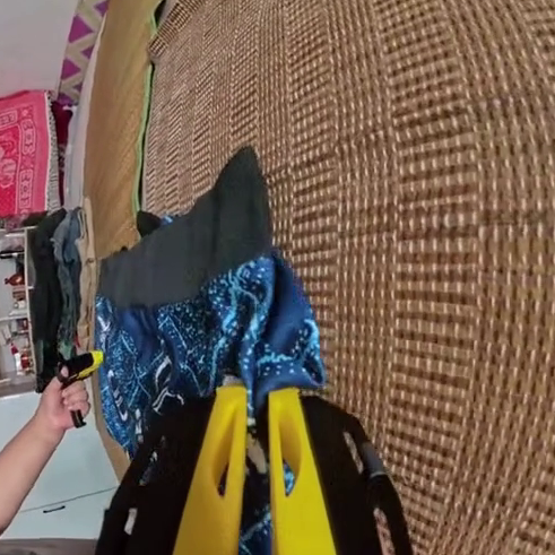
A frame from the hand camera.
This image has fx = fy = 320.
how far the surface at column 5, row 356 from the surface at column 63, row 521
Roughly 131.5cm
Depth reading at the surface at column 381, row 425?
Roughly 12.3cm
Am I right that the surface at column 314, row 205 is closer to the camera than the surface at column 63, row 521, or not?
Yes
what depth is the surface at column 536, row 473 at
Roughly 6.8cm
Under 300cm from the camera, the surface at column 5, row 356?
Yes
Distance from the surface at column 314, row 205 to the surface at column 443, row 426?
Roughly 11.6cm
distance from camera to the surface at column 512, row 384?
Roughly 8.3cm
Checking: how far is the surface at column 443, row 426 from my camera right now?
Roughly 10.1cm
